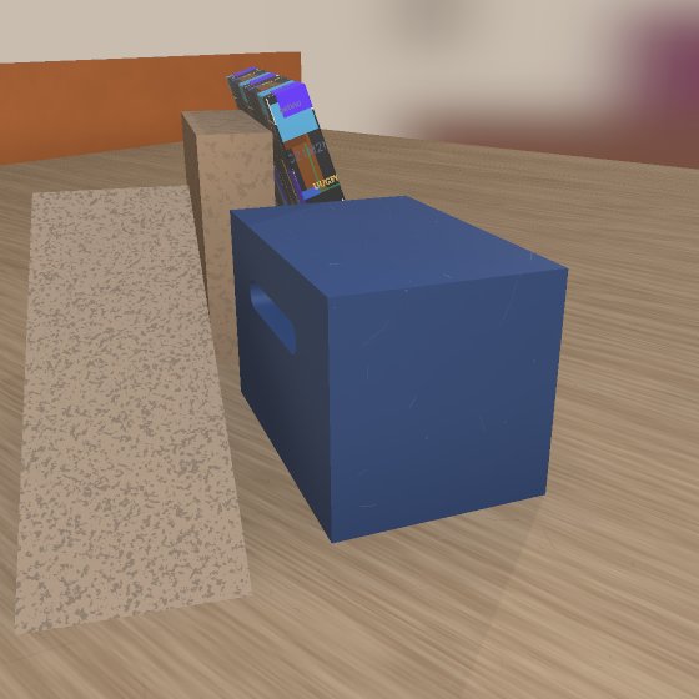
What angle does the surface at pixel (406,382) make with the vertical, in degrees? 0
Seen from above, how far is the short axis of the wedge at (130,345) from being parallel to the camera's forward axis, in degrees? 76
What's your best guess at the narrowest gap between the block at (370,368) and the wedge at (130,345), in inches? 0.5
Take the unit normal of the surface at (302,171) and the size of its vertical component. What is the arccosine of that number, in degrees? 90
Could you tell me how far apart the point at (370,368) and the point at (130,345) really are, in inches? 3.6
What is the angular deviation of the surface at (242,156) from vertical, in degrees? 0
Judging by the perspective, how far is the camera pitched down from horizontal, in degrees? 22
